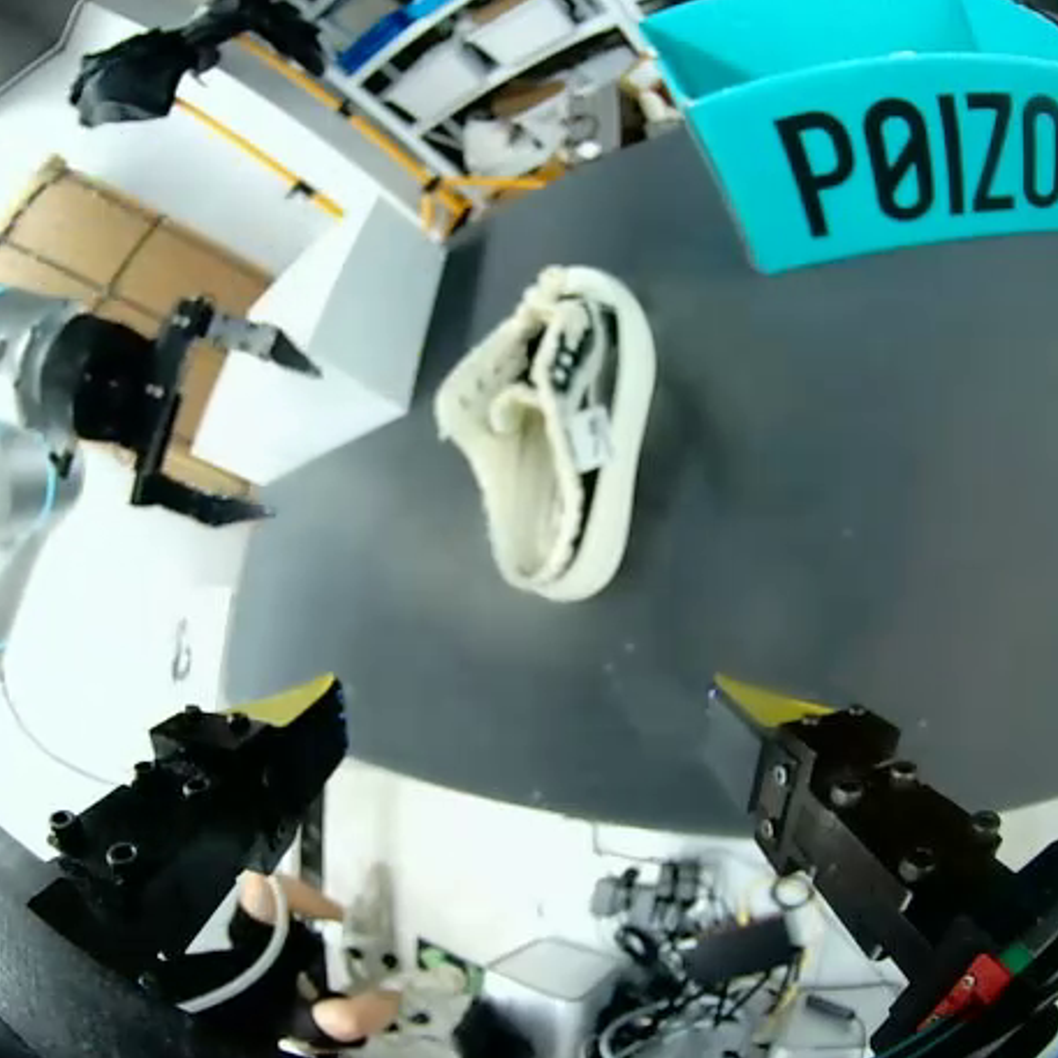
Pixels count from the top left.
- 0.3m wide hole, the white shoe at (545, 406) pass or not
= Yes.
- What distance is the white shoe at (545, 406) from the camera at (meters)? Number only.
= 0.270
